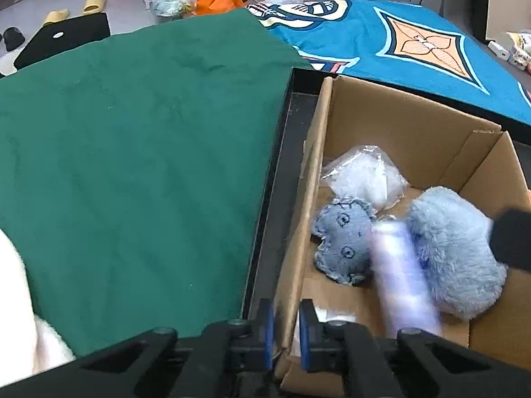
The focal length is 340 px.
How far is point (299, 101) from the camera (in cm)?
34.7
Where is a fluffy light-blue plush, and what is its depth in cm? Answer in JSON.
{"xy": [451, 254], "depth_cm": 18.3}
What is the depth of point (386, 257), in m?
0.198
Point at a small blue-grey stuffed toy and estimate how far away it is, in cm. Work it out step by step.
Position in the image: (342, 241)
Edges: (337, 282), (346, 198)
Apparent size = sqrt((346 - 337)**2 + (282 - 198)**2) = 84 px
Physical size ~ 6.0 cm
Depth = focal length * physical size / apparent size = 340 * 6.0 / 84 = 24.3 cm
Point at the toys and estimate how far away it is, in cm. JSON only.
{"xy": [402, 282], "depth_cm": 18.6}
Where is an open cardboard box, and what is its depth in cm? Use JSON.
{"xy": [410, 122], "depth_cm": 23.6}
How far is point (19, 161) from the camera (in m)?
0.277
